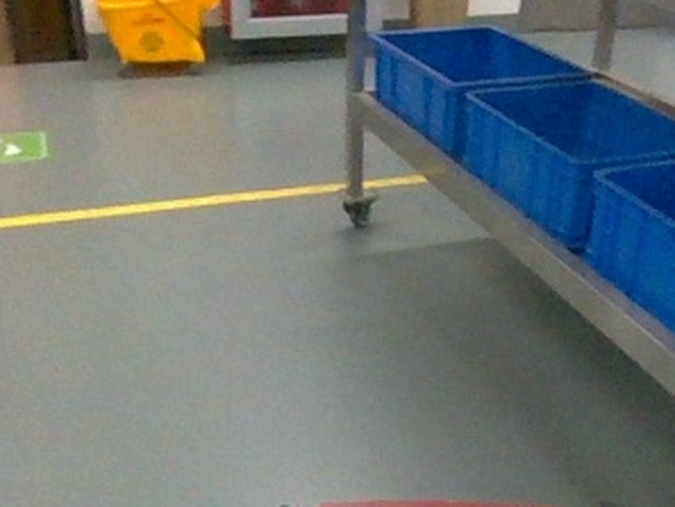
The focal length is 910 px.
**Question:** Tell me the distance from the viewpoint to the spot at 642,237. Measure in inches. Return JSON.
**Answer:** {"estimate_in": 55.5}

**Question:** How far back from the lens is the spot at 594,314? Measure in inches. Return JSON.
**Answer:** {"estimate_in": 58.5}

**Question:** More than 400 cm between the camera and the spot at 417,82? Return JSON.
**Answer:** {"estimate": false}

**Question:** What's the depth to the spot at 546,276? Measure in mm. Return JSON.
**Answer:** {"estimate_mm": 1615}

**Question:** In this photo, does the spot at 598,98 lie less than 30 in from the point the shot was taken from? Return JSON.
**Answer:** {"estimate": false}

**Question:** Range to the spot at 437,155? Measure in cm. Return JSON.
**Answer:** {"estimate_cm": 202.0}

